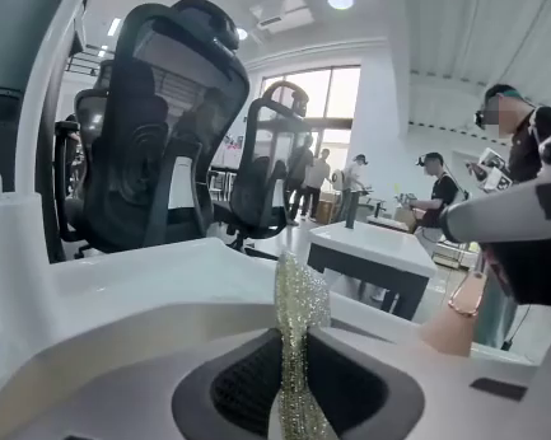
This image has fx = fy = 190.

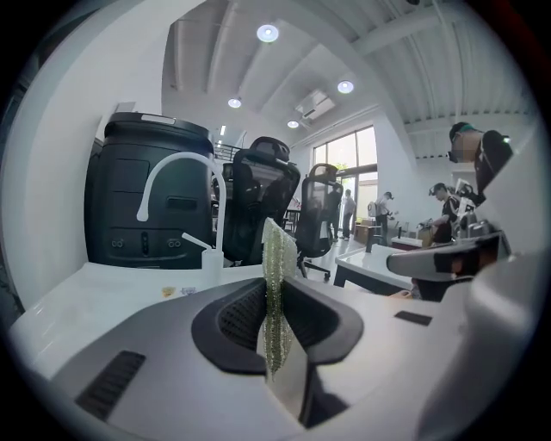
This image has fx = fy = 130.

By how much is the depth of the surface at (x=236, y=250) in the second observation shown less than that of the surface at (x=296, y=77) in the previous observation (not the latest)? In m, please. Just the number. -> 4.43
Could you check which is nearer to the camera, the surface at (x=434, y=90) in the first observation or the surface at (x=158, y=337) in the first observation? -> surface at (x=158, y=337) in the first observation
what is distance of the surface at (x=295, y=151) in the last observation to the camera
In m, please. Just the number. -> 6.46
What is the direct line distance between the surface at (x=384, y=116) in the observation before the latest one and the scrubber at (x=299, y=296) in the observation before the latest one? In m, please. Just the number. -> 4.99
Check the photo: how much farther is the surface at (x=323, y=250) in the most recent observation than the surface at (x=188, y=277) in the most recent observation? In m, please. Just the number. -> 0.84
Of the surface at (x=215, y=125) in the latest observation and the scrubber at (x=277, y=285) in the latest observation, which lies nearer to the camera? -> scrubber at (x=277, y=285) in the latest observation
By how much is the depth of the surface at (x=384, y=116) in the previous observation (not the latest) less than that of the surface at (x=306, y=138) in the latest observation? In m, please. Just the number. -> 1.93
